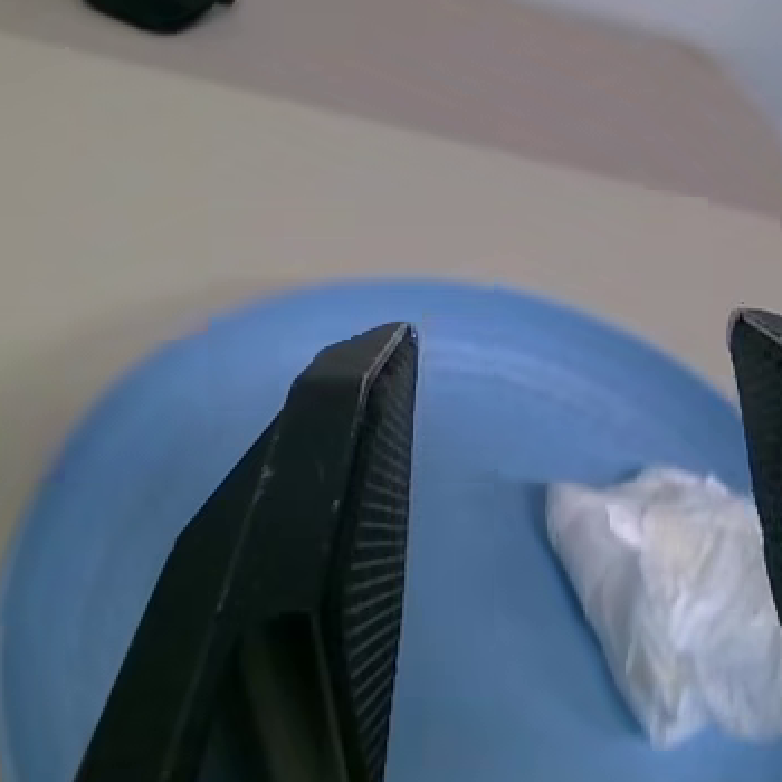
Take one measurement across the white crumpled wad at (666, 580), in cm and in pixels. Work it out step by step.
True span ~ 6.6 cm
Endpoints: (639, 471), (704, 729)
Span in the image = sqrt((704 - 639)**2 + (729 - 471)**2) = 266 px
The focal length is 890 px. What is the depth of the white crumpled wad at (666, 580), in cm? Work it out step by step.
Distance from the camera = focal length * true span / span in the image = 890 * 6.6 / 266 = 22.1 cm
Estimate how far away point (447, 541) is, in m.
0.217
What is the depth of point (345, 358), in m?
0.086
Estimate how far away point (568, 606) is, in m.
0.212
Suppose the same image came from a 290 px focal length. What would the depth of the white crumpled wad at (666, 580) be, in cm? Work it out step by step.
Distance from the camera = focal length * true span / span in the image = 290 * 6.6 / 266 = 7.2 cm
